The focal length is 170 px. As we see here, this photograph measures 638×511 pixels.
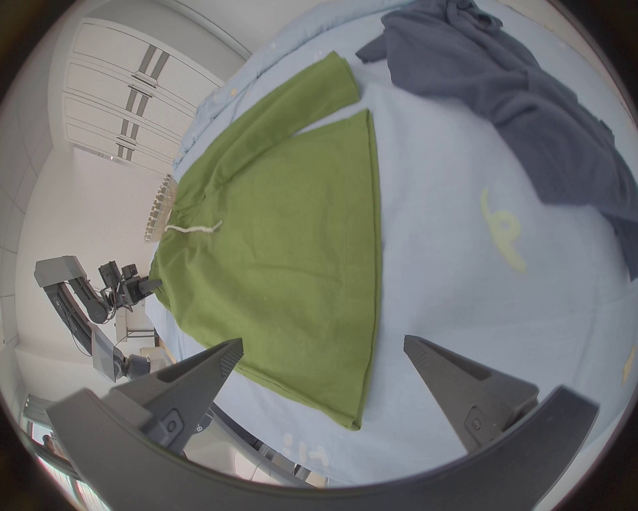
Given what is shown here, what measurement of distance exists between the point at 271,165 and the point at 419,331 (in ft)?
0.76

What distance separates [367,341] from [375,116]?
0.19m

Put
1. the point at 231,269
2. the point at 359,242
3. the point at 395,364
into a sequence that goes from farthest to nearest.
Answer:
the point at 231,269
the point at 359,242
the point at 395,364

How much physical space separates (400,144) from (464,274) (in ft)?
0.35

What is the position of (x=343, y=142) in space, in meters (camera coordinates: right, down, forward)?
(0.024, -0.110, 0.148)

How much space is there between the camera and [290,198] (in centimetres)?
16.9

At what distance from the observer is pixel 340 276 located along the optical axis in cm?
12.3

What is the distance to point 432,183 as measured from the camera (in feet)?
0.33

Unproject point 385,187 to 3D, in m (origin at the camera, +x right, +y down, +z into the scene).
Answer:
(0.050, -0.050, 0.118)

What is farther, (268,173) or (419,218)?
(268,173)

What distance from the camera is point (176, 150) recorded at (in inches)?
49.01

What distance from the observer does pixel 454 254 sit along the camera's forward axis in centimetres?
8.7

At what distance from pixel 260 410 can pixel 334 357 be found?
12.1cm

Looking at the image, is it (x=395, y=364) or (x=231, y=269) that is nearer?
(x=395, y=364)

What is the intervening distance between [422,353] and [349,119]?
0.21 metres

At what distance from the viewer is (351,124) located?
14.7cm

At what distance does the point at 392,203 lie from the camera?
0.11 metres

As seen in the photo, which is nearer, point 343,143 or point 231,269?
point 343,143

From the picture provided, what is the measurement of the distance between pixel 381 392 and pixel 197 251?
31.7 centimetres

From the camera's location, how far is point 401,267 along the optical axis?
10.3 cm

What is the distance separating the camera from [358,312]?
0.11 metres

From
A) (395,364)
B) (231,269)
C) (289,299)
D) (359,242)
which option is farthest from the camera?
(231,269)

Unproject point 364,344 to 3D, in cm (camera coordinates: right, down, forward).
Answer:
(3.0, 5.7, 10.1)
